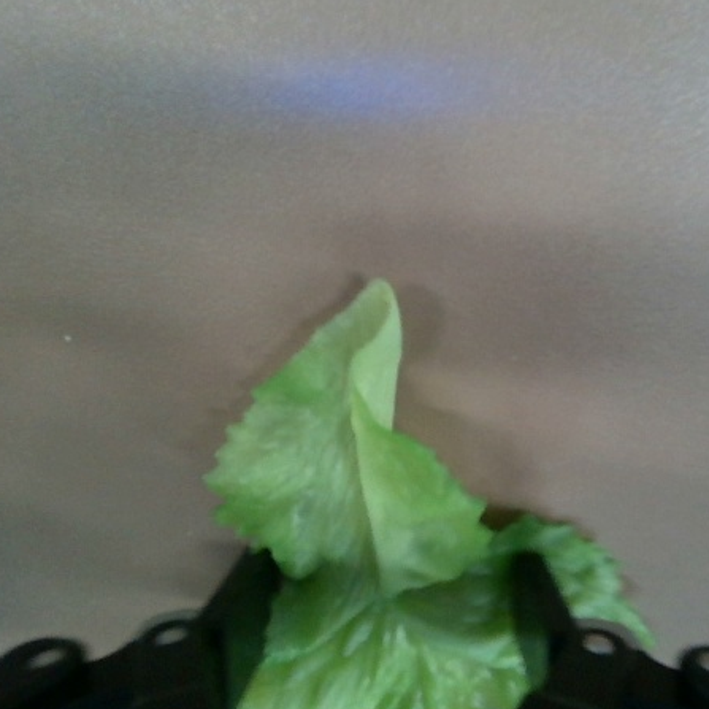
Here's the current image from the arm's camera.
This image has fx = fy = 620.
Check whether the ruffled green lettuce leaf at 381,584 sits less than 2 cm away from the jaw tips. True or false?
False.
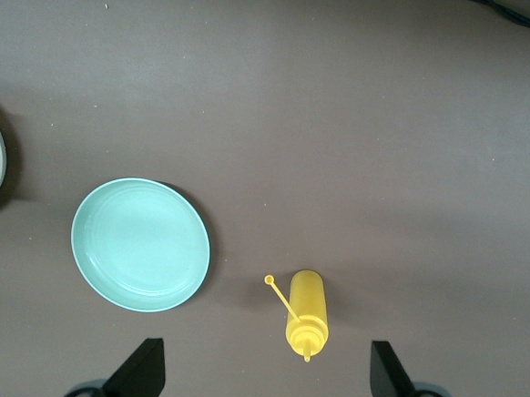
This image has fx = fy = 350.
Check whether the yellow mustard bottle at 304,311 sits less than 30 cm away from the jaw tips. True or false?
True.
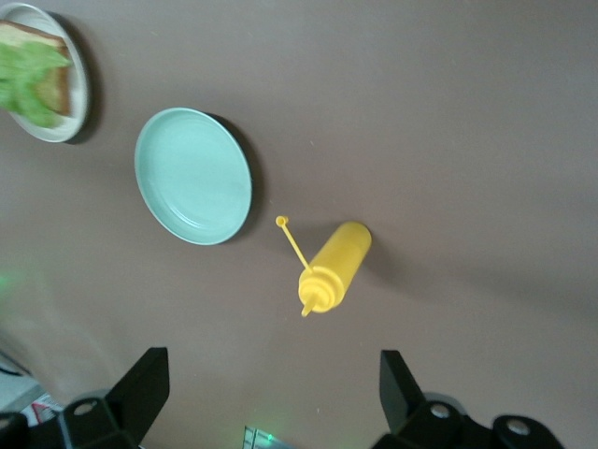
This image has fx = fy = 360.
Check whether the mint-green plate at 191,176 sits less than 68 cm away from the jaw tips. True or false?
True.
